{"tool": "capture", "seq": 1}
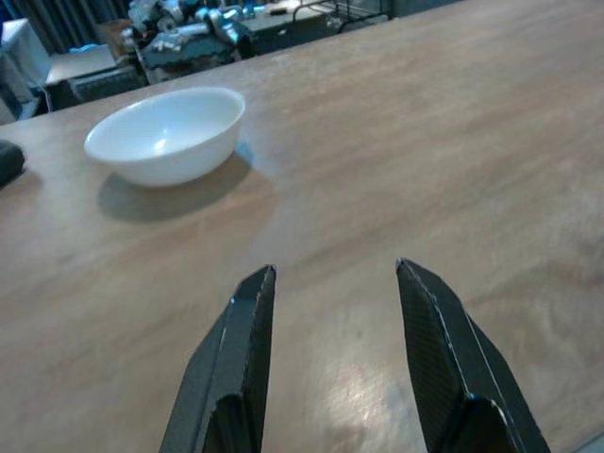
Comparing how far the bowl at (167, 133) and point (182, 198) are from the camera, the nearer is point (182, 198).
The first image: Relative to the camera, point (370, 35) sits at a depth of 26.2 inches.
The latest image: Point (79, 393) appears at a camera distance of 8.2 inches.
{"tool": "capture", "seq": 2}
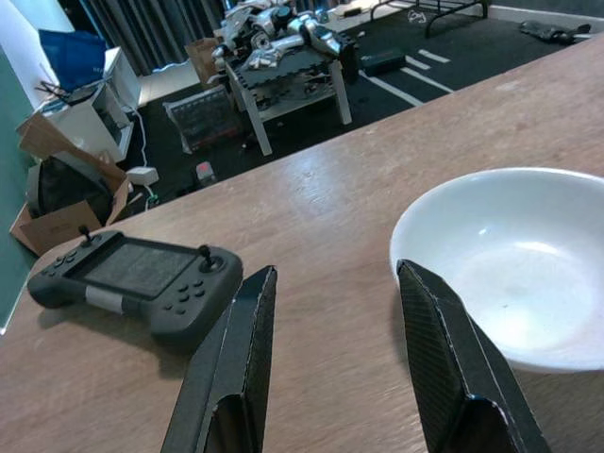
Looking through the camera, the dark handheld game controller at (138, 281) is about 12.4 inches away.
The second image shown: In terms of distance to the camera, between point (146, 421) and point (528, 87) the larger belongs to point (528, 87).
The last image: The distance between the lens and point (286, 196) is 16.1 inches.
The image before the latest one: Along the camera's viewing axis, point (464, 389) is 2.6 inches out.
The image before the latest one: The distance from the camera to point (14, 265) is 12.1 inches.
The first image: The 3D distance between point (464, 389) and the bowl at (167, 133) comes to 16.4 inches.
